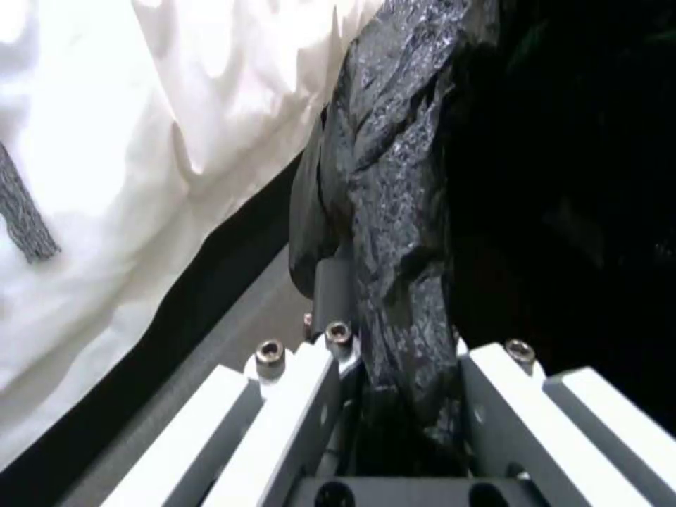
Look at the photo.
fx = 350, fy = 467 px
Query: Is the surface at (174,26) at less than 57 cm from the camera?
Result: yes
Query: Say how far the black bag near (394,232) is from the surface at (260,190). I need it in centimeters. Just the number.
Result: 32
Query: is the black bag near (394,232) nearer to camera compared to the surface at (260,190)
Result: yes
